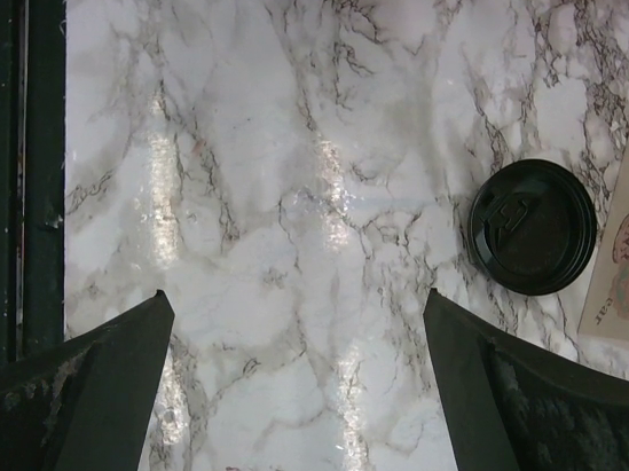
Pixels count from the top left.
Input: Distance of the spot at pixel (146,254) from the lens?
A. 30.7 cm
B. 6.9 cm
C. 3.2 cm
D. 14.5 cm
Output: A
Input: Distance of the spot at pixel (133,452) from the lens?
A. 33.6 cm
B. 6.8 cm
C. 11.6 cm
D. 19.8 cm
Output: C
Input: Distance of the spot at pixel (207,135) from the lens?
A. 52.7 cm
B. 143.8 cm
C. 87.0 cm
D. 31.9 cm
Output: D
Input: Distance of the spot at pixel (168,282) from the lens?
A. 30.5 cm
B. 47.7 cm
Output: A
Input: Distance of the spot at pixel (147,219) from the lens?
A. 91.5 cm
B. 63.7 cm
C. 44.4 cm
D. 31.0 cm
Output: D
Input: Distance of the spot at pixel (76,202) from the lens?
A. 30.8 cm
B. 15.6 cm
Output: A
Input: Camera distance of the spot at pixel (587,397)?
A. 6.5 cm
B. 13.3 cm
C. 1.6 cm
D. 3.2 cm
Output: A
